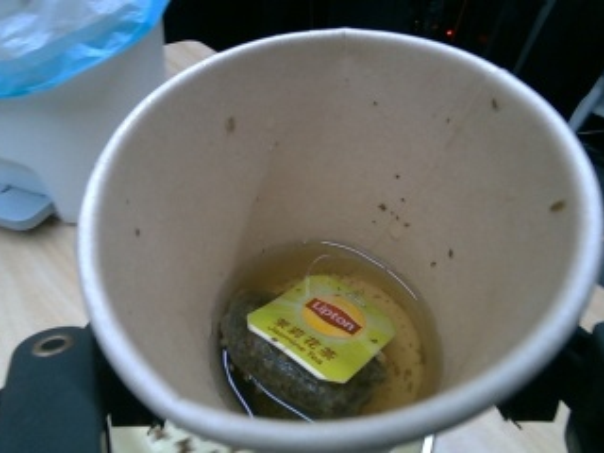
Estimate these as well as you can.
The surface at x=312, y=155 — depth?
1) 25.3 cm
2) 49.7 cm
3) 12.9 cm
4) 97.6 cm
3)

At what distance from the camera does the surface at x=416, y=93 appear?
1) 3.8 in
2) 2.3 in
1)

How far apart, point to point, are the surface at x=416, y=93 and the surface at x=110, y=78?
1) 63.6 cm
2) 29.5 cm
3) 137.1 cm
2)

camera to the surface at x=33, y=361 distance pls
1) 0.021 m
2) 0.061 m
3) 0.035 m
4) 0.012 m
2)

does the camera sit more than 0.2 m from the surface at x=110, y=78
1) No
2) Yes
2)

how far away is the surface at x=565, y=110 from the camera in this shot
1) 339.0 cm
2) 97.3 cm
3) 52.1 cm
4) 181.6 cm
4)

